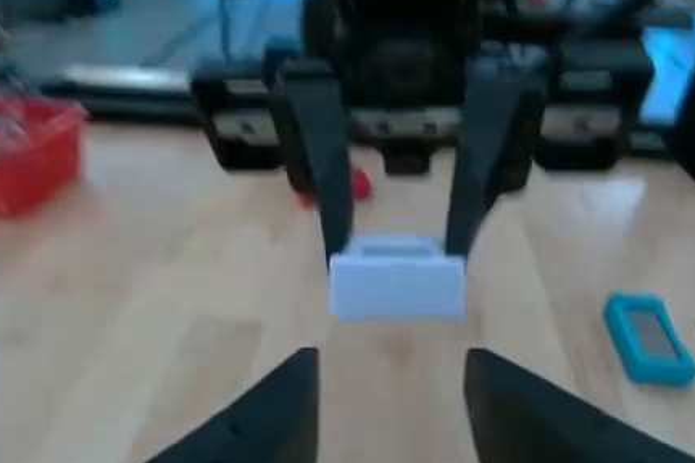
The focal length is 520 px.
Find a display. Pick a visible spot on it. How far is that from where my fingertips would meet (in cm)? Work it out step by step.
Where the fingertips would meet: at (391, 366), depth ≈ 11.0 cm
Display: at (399, 281), depth ≈ 13.2 cm
Forward = object depth - fingertip depth = 13.2 - 11.0 = 2.2 cm
Right of the fingertips ≈ 0.4 cm
Down from the fingertips ≈ -1.7 cm
Straight-line distance = sqrt(forward^2 + right^2 + down^2) = sqrt(2.2^2 + 0.4^2 + (-1.7)^2) = 2.8 cm
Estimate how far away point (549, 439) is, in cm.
7.1
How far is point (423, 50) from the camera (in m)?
0.205
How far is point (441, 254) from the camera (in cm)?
13.9
